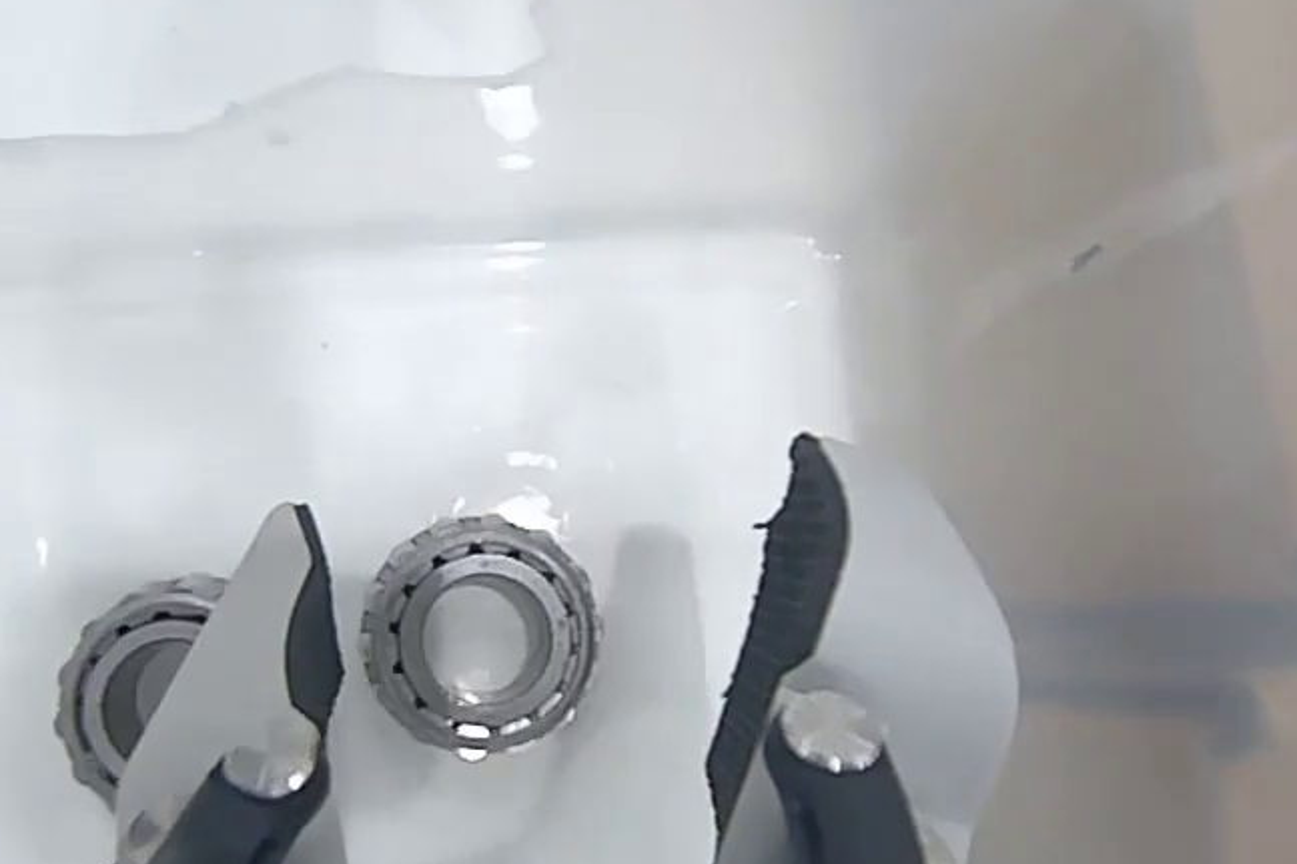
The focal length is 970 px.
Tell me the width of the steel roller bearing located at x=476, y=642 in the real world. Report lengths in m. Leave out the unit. 0.036
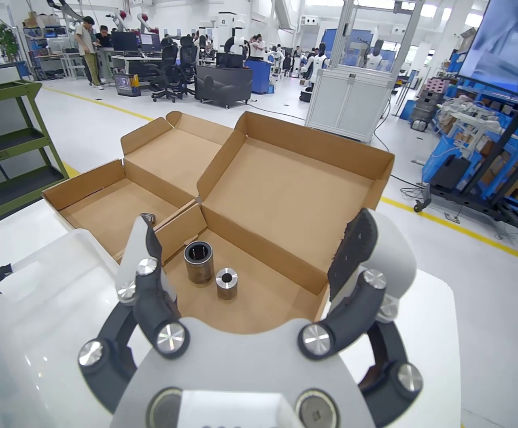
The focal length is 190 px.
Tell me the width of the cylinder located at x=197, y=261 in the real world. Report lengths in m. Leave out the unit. 0.047
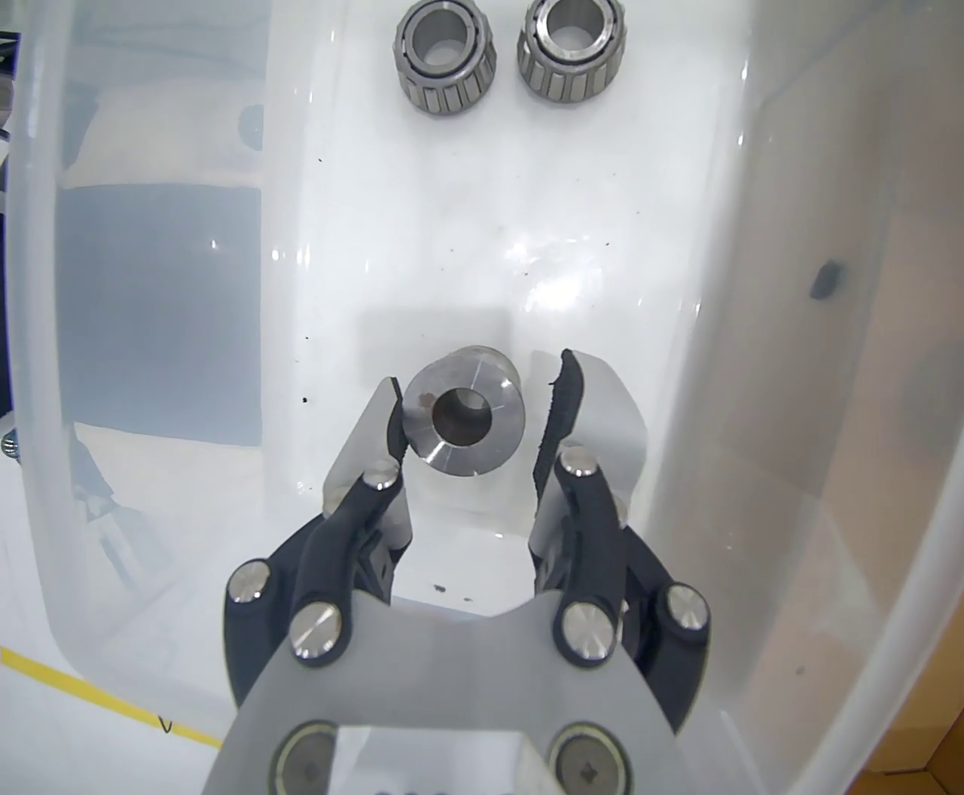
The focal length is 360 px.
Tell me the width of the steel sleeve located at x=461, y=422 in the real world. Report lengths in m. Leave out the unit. 0.037
